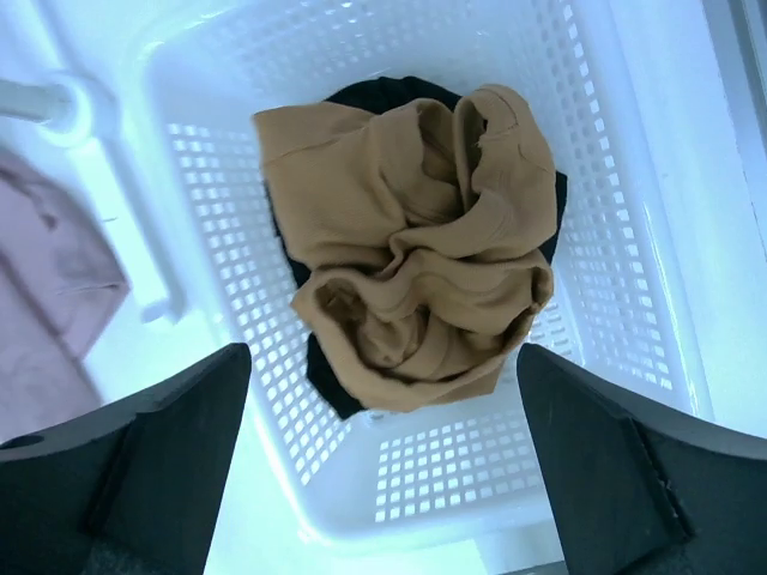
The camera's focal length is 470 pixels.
Estimate the brown garment @ (416,209)'s real width, not how big it looks in the image. Give it in inches.

5.8

distance camera the fabric @ (62,282)
Give it in inches.

14.6

